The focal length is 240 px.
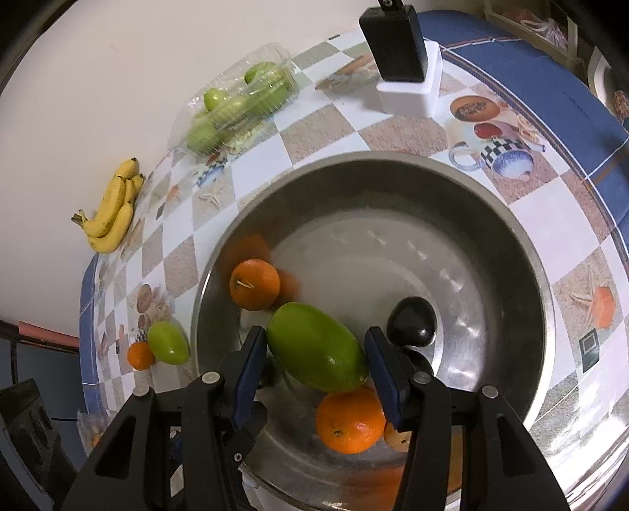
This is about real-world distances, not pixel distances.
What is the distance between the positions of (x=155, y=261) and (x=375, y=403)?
311 millimetres

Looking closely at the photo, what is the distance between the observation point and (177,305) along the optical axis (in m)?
0.23

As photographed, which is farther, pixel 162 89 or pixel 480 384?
pixel 162 89

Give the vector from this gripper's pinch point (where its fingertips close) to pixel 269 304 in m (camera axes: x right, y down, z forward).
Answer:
(-0.033, -0.012, 0.039)

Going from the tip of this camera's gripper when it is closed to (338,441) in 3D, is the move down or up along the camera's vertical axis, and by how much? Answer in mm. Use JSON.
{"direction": "down", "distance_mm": 53}

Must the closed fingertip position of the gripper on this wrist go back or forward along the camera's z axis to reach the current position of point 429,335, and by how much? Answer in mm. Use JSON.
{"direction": "back", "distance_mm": 18}

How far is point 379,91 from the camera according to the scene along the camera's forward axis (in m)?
0.16

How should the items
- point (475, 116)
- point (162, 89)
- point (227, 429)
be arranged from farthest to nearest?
1. point (162, 89)
2. point (475, 116)
3. point (227, 429)

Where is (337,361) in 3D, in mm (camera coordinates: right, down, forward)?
(11, 40, 101)

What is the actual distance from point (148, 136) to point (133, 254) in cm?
22.9

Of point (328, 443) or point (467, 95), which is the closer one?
point (328, 443)

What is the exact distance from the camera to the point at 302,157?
206mm

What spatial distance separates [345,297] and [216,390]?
0.11 meters

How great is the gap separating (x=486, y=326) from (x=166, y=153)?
21.55 inches

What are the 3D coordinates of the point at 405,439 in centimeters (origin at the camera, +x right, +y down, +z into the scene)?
(4.9, 9.0, 9.8)

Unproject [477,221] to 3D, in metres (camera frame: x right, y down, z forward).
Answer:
(0.093, -0.028, 0.112)

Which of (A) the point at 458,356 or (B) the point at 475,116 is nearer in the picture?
(A) the point at 458,356

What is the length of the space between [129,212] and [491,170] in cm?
53.9

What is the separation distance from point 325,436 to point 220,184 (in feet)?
0.86

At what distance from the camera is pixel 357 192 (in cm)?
15.8

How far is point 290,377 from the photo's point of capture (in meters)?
0.16

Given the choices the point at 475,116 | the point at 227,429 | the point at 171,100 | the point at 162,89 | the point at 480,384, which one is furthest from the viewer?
the point at 171,100

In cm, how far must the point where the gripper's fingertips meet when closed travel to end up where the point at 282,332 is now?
2.5

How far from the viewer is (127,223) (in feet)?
1.20

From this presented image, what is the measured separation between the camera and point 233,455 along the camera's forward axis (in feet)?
0.29

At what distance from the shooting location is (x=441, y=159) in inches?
5.87

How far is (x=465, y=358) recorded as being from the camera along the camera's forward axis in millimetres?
115
